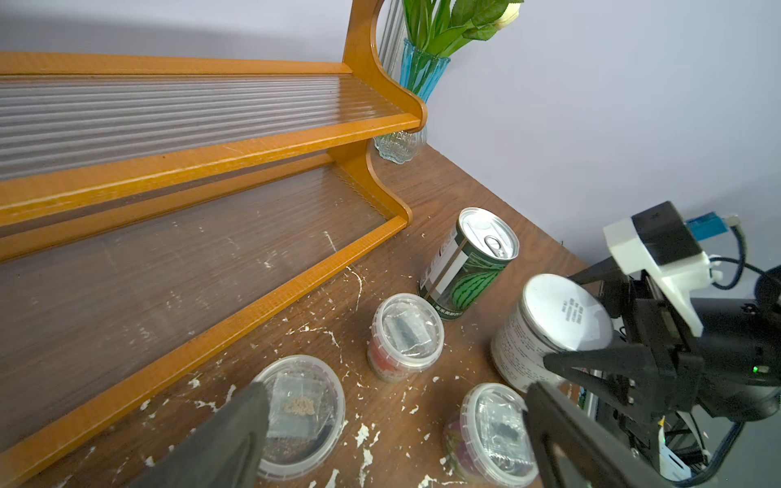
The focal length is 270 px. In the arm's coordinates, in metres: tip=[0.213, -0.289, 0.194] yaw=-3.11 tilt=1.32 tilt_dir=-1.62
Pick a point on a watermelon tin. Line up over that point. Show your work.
Watermelon tin: pixel (478, 249)
Going straight down, the gripper lands: below the picture
Offset right in the picture ≈ 0.110 m
Offset up in the picture ≈ 0.164 m
Picture right, in the arm's axes = (cos(yaw), sin(yaw)) = (cos(-3.11), sin(-3.11)) = (-1.000, -0.032)
Picture up, in the arm's axes = (-sin(yaw), cos(yaw)) = (0.032, -1.000)
Move = offset right · picture right + offset up · picture up = 0.110 · (-1.000, -0.032) + 0.164 · (0.032, -1.000) = (-0.105, -0.168) m
Target = tip + move = (0.213, -0.289) + (-0.105, -0.168) = (0.108, -0.457) m
Length of the move = √((-0.105)² + (-0.168)²) = 0.198 m
Already lined up (within 0.02 m)? 0.198 ≥ 0.02, so no
